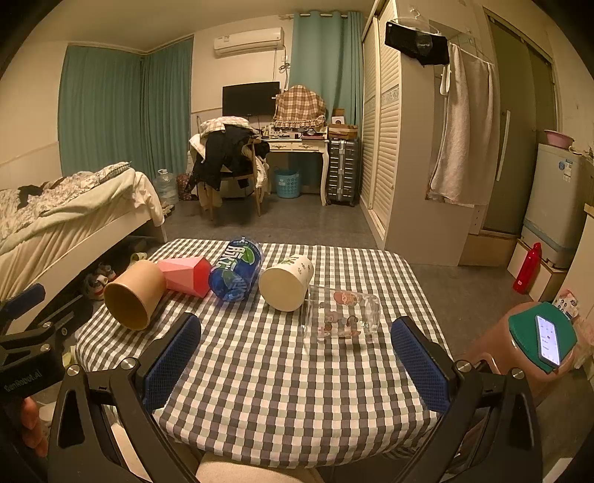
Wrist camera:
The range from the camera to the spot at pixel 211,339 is 0.276 m.
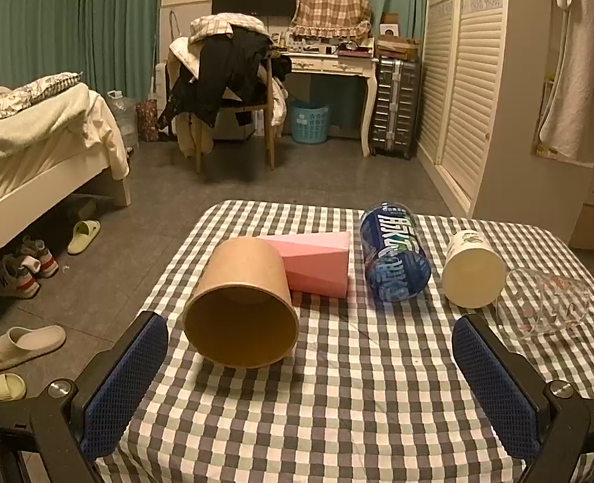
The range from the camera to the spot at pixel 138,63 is 2.675 m.
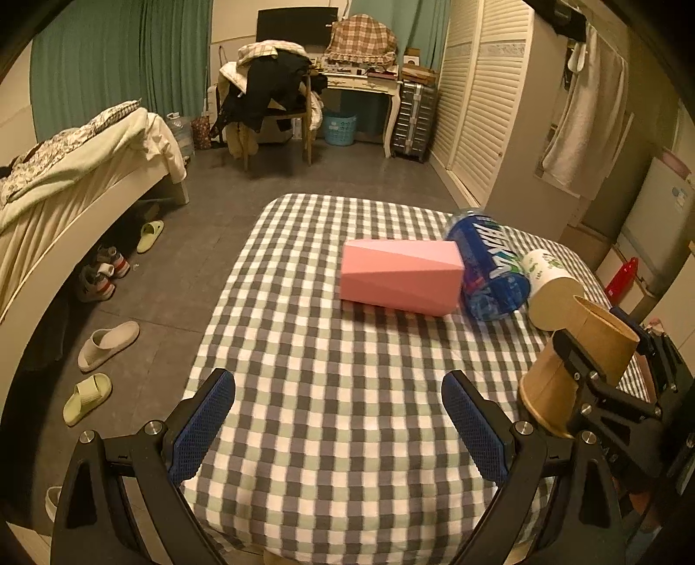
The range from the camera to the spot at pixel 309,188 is 1.489 m.
